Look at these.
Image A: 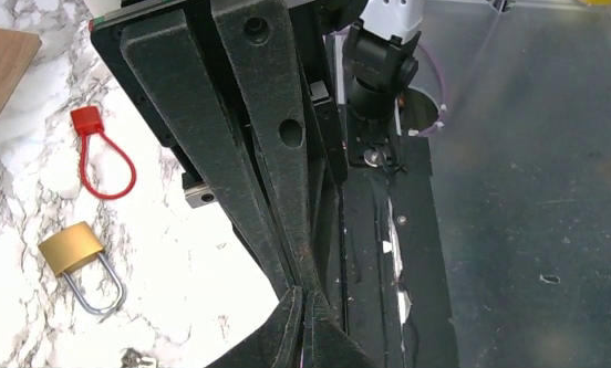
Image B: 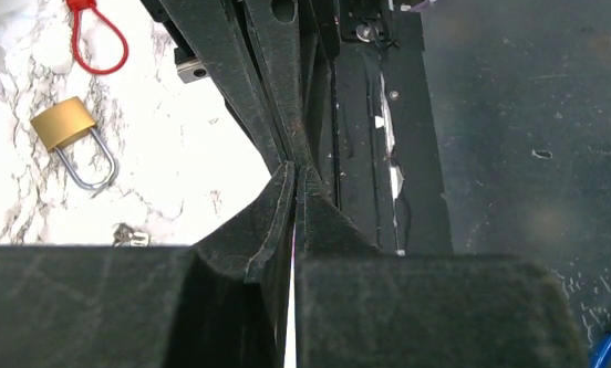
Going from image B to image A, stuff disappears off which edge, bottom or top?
Bottom.
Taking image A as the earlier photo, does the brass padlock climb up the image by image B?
Yes.
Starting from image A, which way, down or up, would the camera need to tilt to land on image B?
Down.
